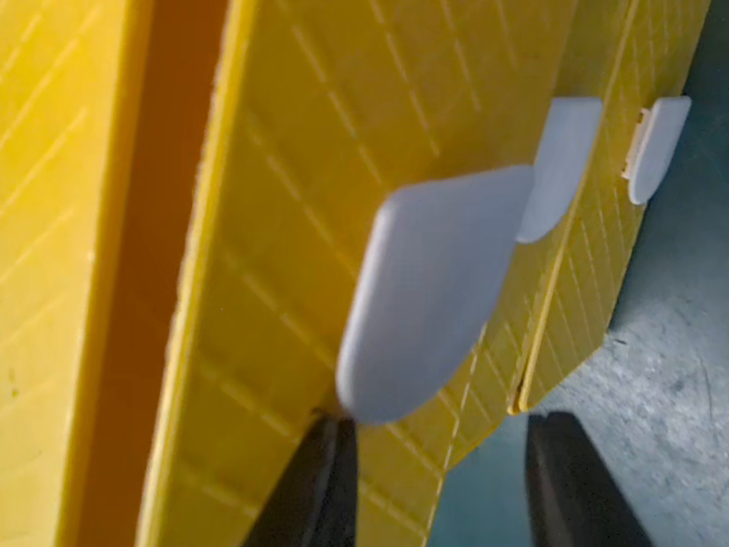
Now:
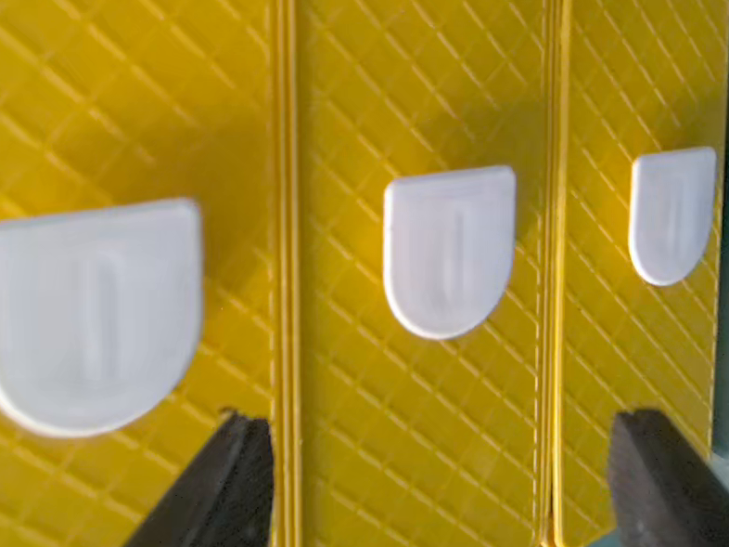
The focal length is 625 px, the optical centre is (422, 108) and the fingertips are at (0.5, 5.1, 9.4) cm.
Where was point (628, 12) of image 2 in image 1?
out of view
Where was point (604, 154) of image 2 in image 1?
[629, 91]
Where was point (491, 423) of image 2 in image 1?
[510, 312]
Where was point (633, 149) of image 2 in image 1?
[644, 90]
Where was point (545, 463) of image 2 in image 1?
[530, 343]
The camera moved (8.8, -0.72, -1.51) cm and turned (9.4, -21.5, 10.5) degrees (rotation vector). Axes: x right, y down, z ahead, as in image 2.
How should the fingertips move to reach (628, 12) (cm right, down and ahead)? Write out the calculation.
Match in image 1: out of view, so can't triangulate
Depth ≈ 18.3 cm
Right of the camera ≈ 6.0 cm
Down from the camera ≈ -2.6 cm
Offset = (right, down, depth) - fingertips = (6.0, -2.6, 18.3) - (0.5, 5.1, 9.4) = (5.5, -7.7, 8.9) cm
Between the fingers? no
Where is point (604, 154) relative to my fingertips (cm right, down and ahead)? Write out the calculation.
Match in image 1: (629, 91)
Lens distortion: small
Corrected for the turn = (629, 91) rotated by (-9.4, 21.5, -10.5) degrees = (945, 131)
Parallax in x = 945 - 604 = 341 px
Pixels from centre = 945 - 422 = 523 px
Depth = (focal length · move right - pixels from centre · move ahead) / parallax = (625 · 8.8 - 523 · (-1.51)) / 341 = (5500 - (-789.73)) / 341 = 6289.73 / 341 = 18.4 cm
Right of the camera = (x - centre x) · depth / focal length = (604 - 422) · 18.4 / 625 = 5.4 cm
Down from the camera = (y - centre y) · depth / focal length = (154 - 108) · 18.4 / 625 = 1.4 cm
Offset = (right, down, depth) - fingertips = (5.4, 1.4, 18.4) - (0.5, 5.1, 9.4) = (4.9, -3.7, 9.0) cm
Between the fingers? no
